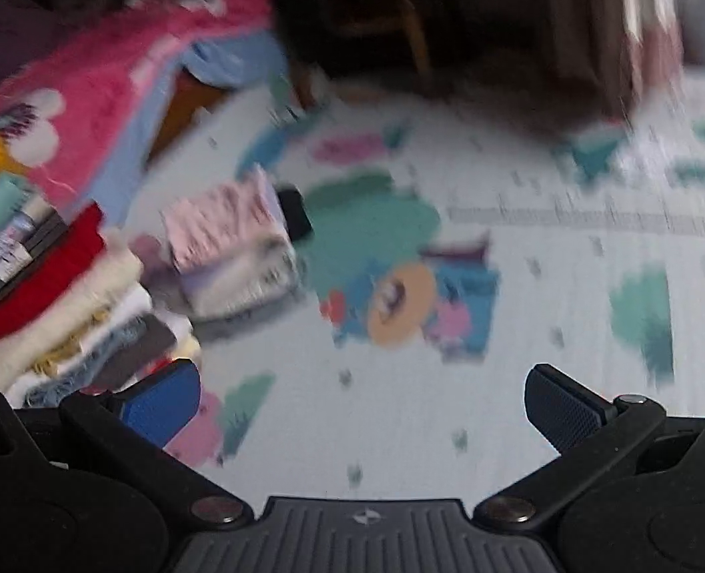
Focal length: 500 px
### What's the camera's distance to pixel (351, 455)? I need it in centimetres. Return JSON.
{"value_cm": 58.4}

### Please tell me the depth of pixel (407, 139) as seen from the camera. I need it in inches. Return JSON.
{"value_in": 42.0}

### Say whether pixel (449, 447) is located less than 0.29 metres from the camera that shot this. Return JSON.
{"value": false}

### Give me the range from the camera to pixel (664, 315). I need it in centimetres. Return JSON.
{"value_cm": 57.9}

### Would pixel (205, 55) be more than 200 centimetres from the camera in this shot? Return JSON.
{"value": false}

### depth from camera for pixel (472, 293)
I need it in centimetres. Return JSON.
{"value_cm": 71.1}

